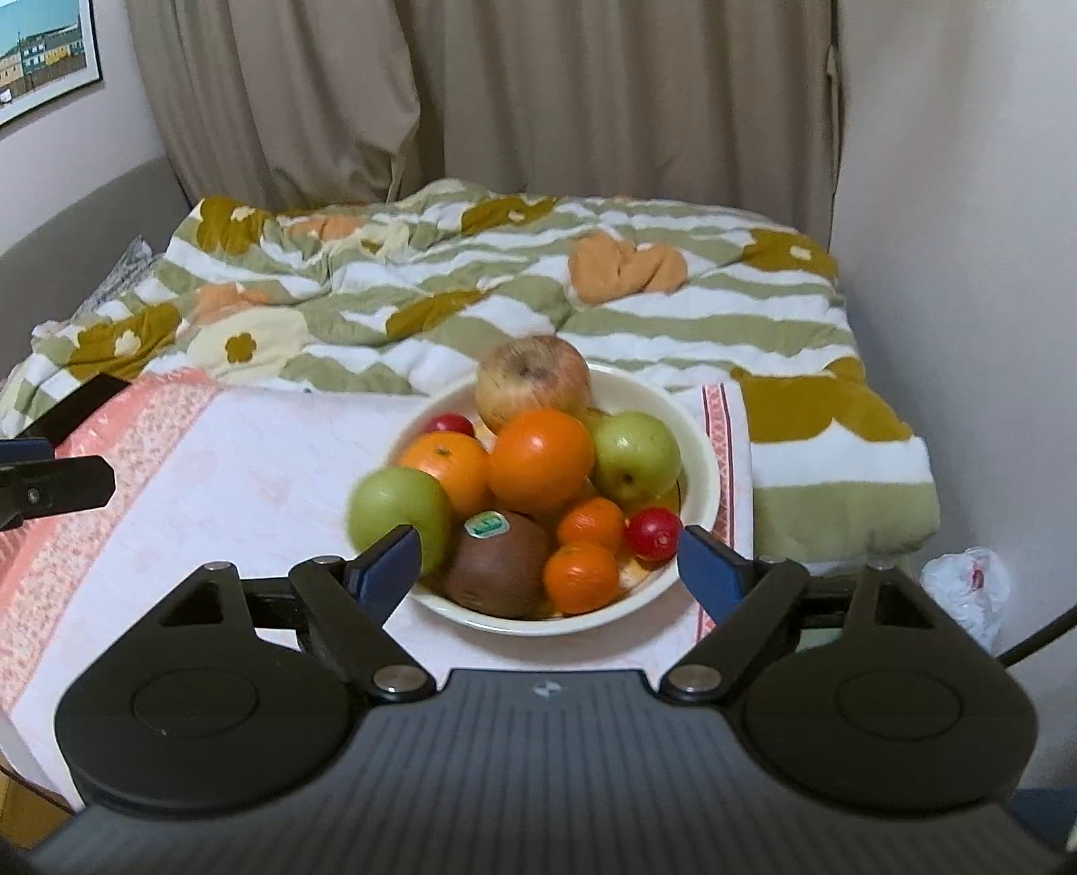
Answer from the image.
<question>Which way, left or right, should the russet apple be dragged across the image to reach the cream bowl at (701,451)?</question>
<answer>right</answer>
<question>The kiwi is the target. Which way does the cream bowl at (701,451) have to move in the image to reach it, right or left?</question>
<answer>left</answer>
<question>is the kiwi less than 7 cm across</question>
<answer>yep</answer>
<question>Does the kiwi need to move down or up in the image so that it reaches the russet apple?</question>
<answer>up</answer>
